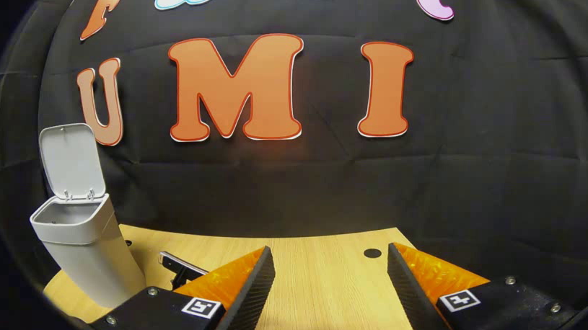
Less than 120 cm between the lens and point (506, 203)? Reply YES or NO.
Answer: YES
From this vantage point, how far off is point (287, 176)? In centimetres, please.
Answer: 59.6
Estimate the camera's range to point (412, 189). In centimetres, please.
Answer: 63.4
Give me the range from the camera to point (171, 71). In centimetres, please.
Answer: 49.3
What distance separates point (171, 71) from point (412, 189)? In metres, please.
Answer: 0.784
